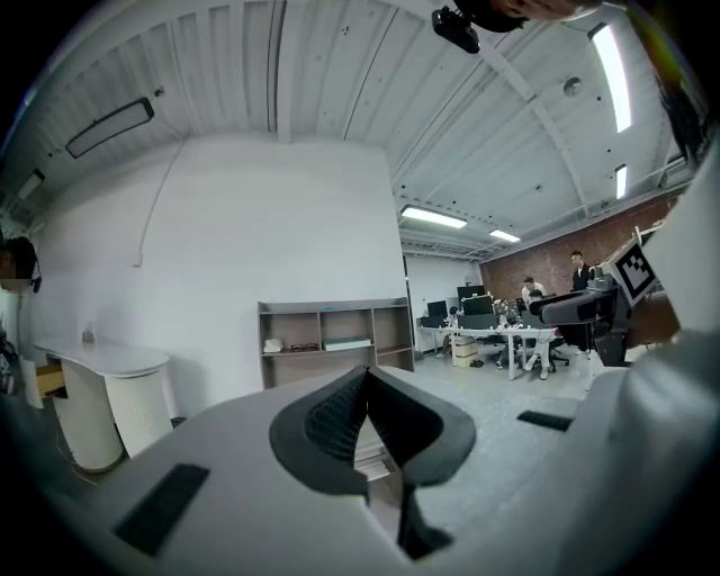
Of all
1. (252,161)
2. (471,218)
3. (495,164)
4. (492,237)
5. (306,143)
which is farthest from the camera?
(492,237)

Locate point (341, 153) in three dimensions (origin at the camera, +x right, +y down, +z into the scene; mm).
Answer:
(-183, -1181, 1280)

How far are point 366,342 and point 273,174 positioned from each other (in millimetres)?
1321

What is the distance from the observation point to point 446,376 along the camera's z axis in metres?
2.421

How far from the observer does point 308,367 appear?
0.913 m

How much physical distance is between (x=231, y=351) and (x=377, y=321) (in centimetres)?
90.7

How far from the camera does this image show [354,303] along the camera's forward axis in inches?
42.09

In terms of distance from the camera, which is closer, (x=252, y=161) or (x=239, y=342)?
(x=239, y=342)

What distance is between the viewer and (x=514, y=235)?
113.20 inches

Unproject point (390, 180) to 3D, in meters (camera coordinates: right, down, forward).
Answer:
(0.375, -1.374, 1.984)

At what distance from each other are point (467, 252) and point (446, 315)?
2.443m

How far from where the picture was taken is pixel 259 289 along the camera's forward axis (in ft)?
2.955

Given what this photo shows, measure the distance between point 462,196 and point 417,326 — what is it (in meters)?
2.830

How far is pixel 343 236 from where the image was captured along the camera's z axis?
1.131m

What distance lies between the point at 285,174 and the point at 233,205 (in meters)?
0.437

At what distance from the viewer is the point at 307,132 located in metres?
1.197

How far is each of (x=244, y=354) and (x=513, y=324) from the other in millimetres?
3152

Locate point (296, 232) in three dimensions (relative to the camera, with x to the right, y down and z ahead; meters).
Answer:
(-0.424, -0.348, 1.030)

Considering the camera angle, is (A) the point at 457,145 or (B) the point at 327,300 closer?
(B) the point at 327,300

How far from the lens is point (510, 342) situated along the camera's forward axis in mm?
1875

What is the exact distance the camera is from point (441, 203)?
2.462 m

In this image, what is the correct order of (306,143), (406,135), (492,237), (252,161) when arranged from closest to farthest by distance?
(252,161) → (306,143) → (406,135) → (492,237)

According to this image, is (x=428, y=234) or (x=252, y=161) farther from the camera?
(x=428, y=234)
